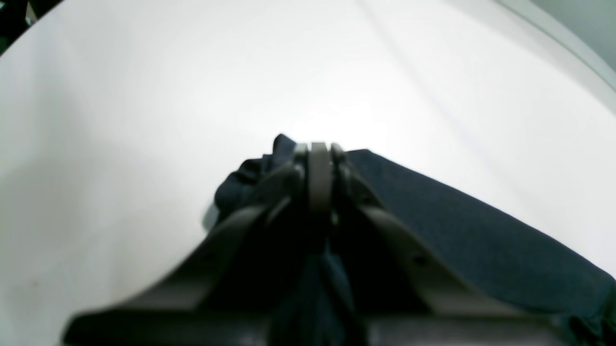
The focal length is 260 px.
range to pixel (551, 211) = 22.2 cm
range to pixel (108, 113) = 17.1 cm
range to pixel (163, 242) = 14.8 cm
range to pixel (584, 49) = 35.2 cm
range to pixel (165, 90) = 18.7 cm
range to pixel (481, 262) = 17.3 cm
